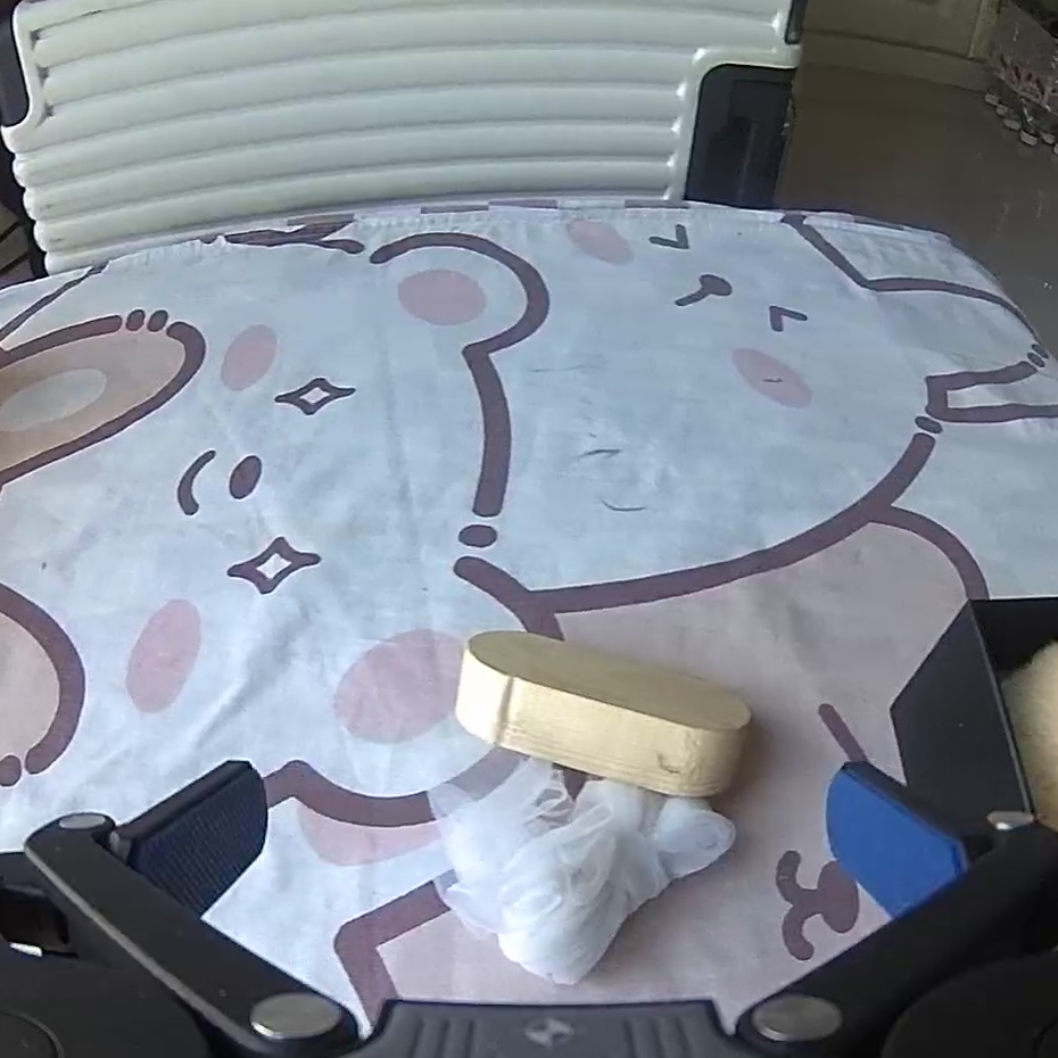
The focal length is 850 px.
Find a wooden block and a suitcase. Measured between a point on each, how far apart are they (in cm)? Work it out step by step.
Wooden block: at (602, 715), depth ≈ 24.6 cm
Suitcase: at (349, 52), depth ≈ 39.3 cm
Difference in the image plane ≈ 34.8 cm
Depth difference = 39.3 − 24.6 = 14.7 cm
Straight-line distance = √(difference in the image plane² + depth difference²) = √(34.8² + 14.7²) = 37.8 cm
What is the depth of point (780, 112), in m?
0.465
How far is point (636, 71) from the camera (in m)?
0.426
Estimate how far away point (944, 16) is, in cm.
109.9
